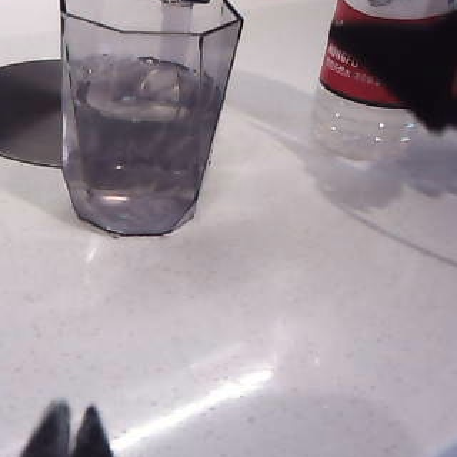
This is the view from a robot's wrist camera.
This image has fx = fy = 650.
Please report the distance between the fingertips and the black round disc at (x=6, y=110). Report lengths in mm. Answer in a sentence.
The black round disc at (x=6, y=110) sits 336 millimetres from the gripper's fingertips.

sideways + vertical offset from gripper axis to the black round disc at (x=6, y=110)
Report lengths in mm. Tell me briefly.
It's 78 millimetres left and 88 millimetres down.

